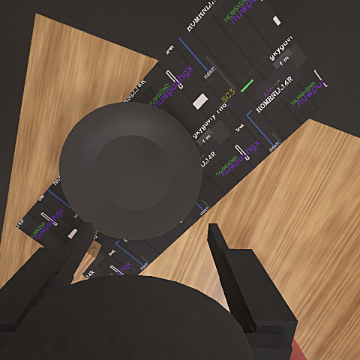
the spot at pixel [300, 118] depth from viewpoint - 34.7 centimeters
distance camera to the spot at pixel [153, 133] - 32.3 centimeters
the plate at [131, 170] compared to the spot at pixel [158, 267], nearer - the plate at [131, 170]
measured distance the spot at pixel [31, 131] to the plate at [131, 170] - 17.1 centimeters
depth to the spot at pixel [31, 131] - 31.5 centimeters
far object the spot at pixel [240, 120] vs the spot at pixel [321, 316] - the spot at pixel [321, 316]
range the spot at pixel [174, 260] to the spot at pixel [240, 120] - 28.3 centimeters
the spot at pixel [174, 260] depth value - 40.1 centimeters
